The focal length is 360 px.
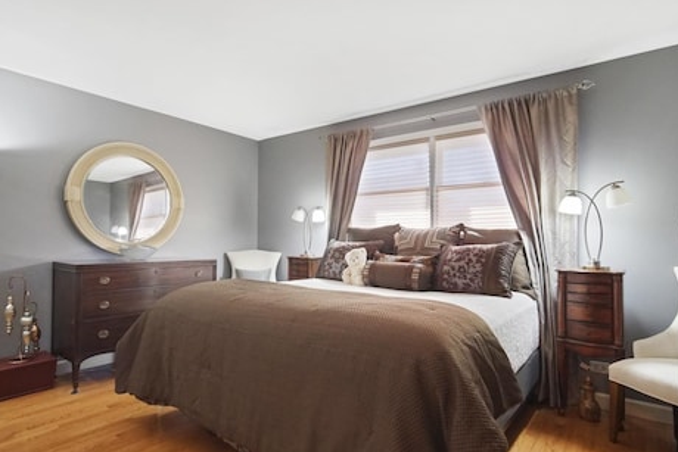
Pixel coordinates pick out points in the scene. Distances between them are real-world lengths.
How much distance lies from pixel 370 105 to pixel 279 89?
0.93 metres

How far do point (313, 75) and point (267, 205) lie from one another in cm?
211

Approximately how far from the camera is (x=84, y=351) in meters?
2.70

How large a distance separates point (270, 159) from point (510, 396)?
3.90 m

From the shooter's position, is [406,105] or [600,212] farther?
[406,105]

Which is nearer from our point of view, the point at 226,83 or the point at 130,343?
the point at 130,343

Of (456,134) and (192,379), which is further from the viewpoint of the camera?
(456,134)

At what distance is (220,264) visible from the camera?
14.3 ft

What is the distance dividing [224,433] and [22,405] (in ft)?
5.77

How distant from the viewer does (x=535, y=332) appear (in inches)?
98.2

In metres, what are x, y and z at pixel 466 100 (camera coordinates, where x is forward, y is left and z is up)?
(3.27, -1.12, 1.10)

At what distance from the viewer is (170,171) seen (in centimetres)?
379

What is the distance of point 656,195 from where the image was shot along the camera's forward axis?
97.6 inches

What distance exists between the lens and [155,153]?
371 centimetres

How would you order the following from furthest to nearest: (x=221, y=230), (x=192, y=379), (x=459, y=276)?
1. (x=221, y=230)
2. (x=459, y=276)
3. (x=192, y=379)

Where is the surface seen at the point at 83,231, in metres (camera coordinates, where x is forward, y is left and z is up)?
(3.16, 2.28, -0.06)

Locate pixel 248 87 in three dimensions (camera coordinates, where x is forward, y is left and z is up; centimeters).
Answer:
(318, 79, 120)

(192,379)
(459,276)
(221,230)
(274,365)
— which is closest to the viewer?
(274,365)

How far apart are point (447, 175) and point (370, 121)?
1.04 meters

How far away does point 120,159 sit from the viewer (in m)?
3.44

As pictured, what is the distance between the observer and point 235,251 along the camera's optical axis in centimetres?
452

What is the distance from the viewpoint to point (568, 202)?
8.31ft

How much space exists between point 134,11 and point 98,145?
5.48 ft
